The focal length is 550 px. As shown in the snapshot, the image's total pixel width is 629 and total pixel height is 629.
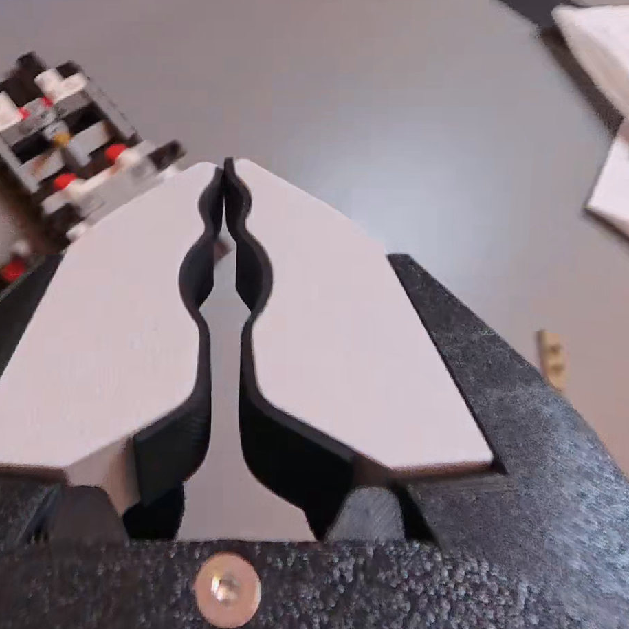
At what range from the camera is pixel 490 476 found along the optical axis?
2.84 inches

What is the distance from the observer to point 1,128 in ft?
0.643

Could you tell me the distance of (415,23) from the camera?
11.74 inches

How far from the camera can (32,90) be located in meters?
0.207

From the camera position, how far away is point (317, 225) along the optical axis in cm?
10.4

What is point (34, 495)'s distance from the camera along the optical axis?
62mm
